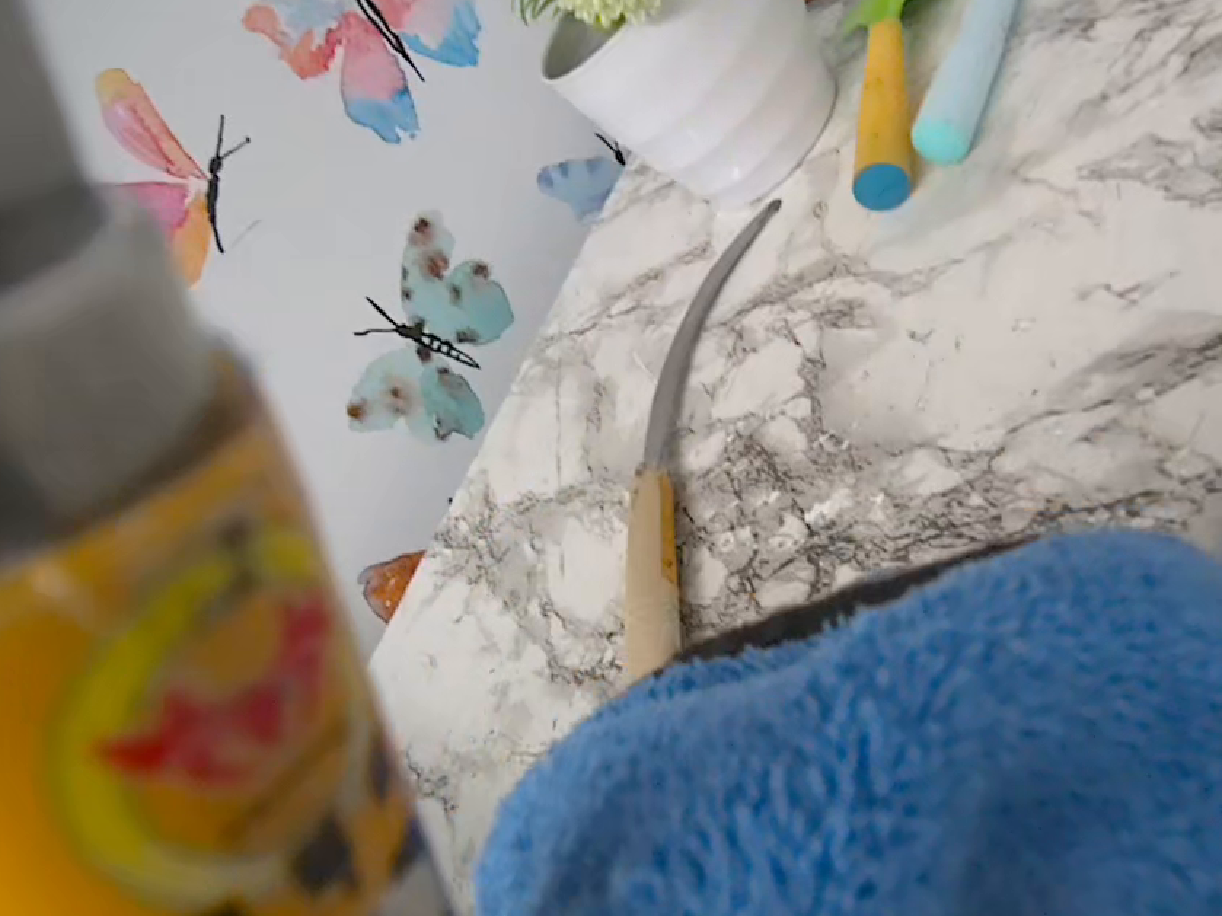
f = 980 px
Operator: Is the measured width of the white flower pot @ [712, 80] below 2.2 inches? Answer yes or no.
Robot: no
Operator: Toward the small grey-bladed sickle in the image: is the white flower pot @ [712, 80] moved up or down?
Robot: down
